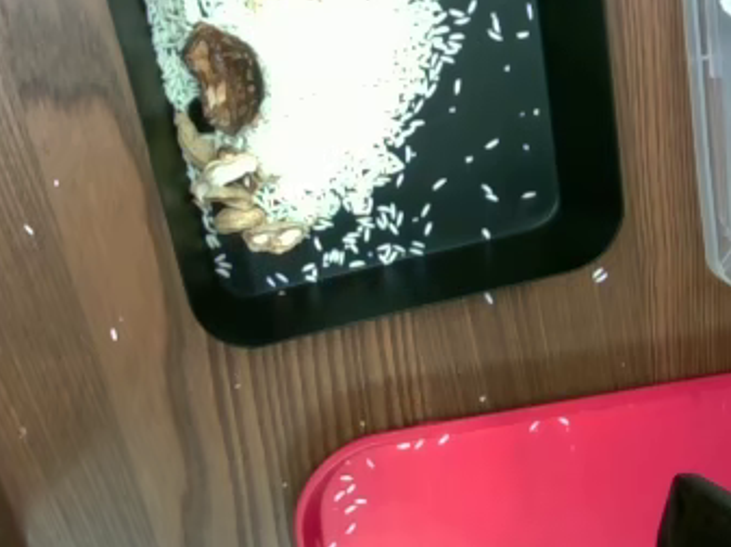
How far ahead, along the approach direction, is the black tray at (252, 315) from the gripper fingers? Estimated 21.2 centimetres.
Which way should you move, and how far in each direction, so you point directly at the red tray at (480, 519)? Roughly 8.4 centimetres to the right and 21.9 centimetres down.
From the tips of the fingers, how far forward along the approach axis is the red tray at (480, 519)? Roughly 20.9 centimetres ahead of the tips.
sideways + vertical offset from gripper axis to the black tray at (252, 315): In the gripper frame, pointing the fingers straight at the black tray at (252, 315) calls for a shift of 3.3 centimetres to the left and 9.4 centimetres down.
